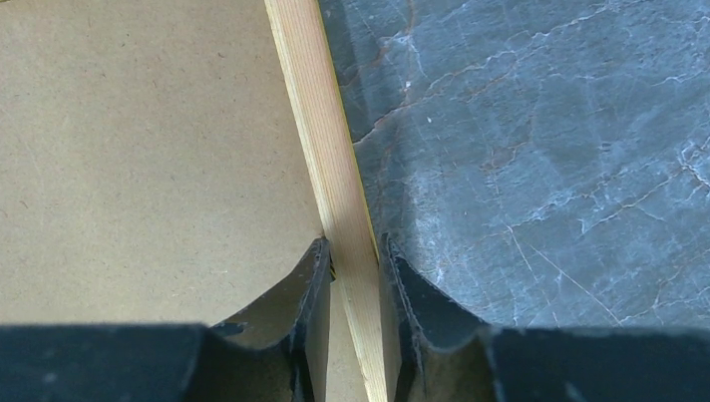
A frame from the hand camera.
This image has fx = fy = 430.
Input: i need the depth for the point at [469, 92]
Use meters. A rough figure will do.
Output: I'd say 0.15 meters.
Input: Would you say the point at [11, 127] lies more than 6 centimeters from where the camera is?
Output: Yes
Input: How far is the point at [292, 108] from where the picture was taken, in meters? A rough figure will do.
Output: The point at [292, 108] sits about 0.15 meters away.
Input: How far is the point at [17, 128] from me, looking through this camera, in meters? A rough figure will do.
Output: Looks like 0.16 meters.
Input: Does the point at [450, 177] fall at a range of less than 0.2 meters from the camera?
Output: Yes
